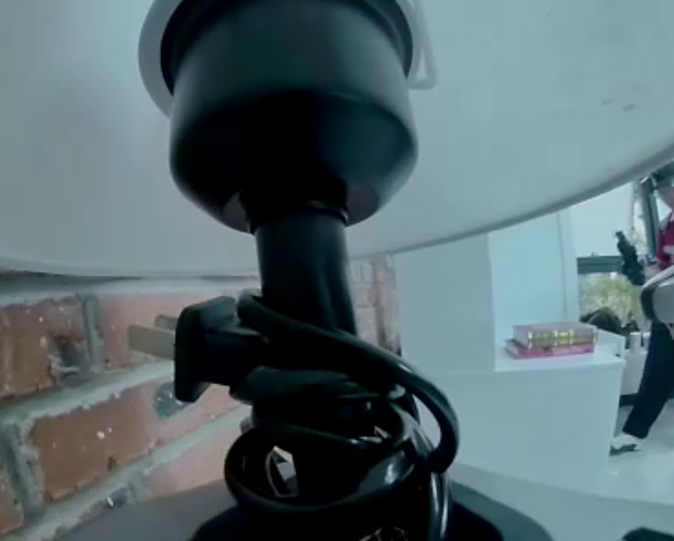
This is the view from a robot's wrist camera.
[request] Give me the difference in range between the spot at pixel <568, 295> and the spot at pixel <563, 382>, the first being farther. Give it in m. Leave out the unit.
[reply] 1.01
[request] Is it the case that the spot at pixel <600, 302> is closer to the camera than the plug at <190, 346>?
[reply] No.
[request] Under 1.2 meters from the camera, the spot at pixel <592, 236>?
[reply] No.
